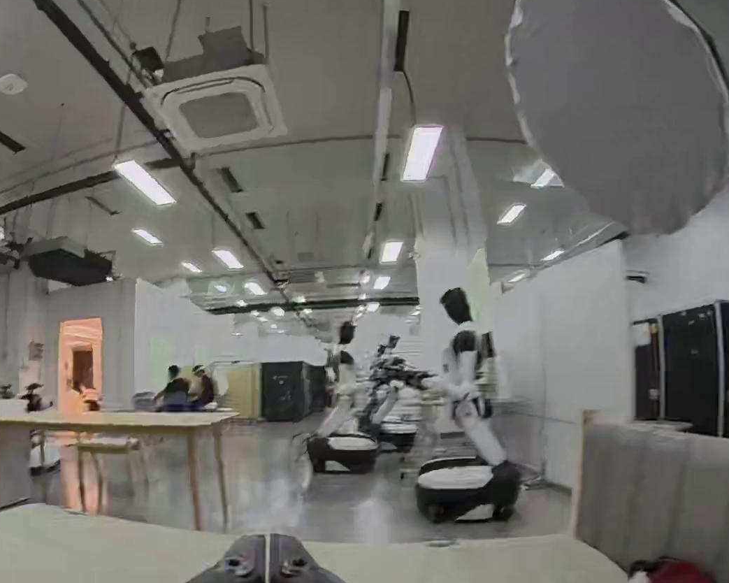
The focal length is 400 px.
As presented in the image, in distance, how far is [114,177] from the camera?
4334 mm

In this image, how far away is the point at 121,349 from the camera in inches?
248.07

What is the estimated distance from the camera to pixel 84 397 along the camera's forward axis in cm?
622.7

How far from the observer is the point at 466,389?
2400 millimetres

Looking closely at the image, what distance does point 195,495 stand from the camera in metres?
1.763

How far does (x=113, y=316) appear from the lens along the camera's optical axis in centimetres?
646.6

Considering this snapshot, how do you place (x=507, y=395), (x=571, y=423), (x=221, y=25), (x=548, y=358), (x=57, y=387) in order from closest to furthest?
1. (x=571, y=423)
2. (x=548, y=358)
3. (x=507, y=395)
4. (x=221, y=25)
5. (x=57, y=387)

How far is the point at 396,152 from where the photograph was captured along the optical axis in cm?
718.4

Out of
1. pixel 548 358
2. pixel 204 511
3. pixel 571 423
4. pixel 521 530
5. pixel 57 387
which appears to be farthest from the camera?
pixel 57 387

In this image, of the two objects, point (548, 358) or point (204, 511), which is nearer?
point (204, 511)

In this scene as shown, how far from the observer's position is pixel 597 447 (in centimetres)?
94.4

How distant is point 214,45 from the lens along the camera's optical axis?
13.785 ft

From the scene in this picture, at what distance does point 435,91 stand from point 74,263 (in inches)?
263.61

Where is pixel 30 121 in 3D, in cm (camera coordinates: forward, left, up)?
(448.1, 499.4, 309.9)

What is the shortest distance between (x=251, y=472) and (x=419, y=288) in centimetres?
382.4

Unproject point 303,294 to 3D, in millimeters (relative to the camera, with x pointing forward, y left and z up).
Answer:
(9273, 1417, -64)

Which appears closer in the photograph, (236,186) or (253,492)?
(253,492)

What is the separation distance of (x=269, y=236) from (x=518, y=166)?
5909 millimetres

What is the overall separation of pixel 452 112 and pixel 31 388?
7.127 meters

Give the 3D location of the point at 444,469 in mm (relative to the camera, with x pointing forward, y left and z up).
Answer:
(2426, -569, -1133)

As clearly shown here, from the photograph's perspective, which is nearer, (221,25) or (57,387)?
(221,25)

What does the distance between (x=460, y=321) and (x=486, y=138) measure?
5.431m

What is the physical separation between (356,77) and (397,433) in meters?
4.860
